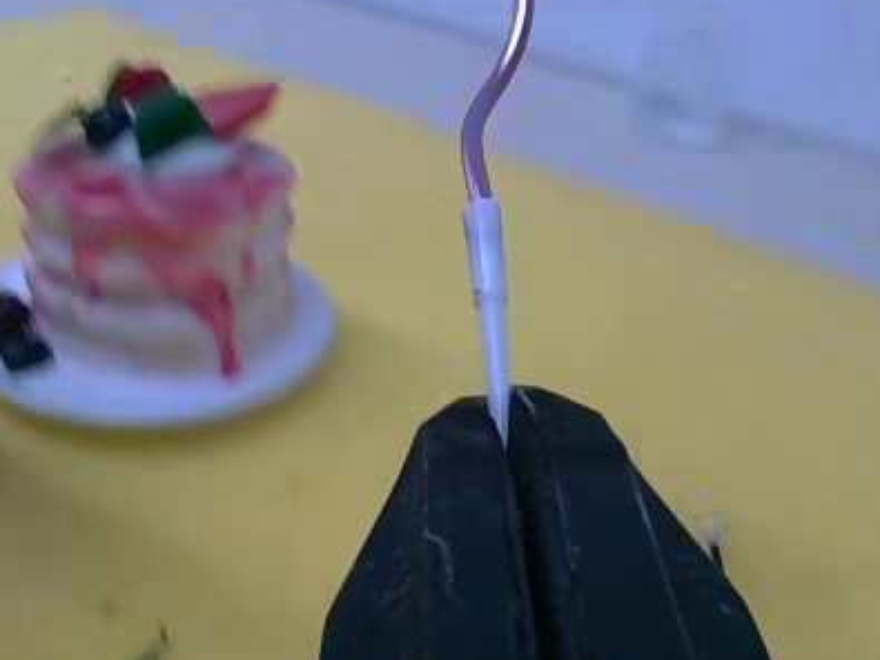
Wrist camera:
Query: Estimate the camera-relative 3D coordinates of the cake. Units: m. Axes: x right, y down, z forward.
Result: [-0.077, -0.028, 0.243]
